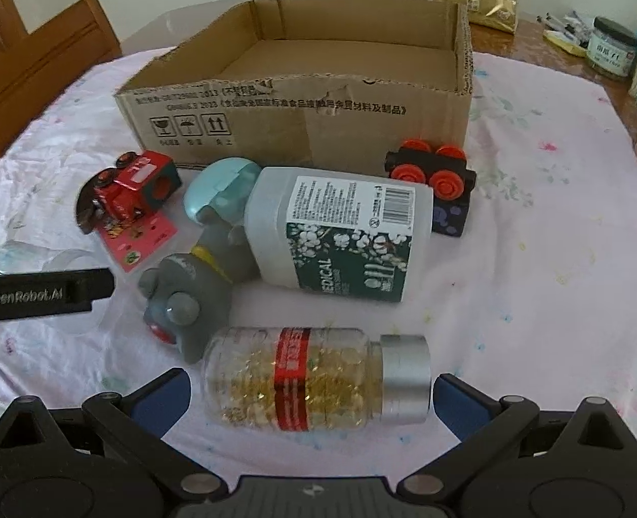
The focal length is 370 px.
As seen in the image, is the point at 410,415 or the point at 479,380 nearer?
the point at 410,415

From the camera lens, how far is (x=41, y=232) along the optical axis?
26.9 cm

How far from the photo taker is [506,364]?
0.561 feet

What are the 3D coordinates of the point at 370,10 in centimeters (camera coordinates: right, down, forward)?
(5.8, -27.7, 35.1)

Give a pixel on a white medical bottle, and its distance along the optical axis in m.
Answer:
[340,233], 0.159 m

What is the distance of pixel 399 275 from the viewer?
0.170 m

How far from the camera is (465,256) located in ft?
0.697

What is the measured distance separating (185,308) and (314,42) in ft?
1.179

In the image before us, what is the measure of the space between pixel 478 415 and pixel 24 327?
28.9 cm

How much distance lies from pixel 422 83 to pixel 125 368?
328 mm

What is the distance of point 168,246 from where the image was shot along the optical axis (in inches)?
9.11

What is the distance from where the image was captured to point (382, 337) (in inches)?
5.88

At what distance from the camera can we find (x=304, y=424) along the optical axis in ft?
0.460

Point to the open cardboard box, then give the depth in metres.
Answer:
(301, 122), 0.225 metres

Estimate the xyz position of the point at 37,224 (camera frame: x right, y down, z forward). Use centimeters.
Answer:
(-25.7, -3.7, 27.6)

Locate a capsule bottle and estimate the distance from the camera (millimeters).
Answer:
(295, 380), 137 millimeters

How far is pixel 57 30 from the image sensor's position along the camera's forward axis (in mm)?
485

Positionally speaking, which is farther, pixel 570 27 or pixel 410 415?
pixel 570 27

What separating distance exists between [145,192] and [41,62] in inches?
22.30

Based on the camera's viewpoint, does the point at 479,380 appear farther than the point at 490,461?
Yes

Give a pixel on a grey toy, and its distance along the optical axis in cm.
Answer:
(188,314), 17.1 cm
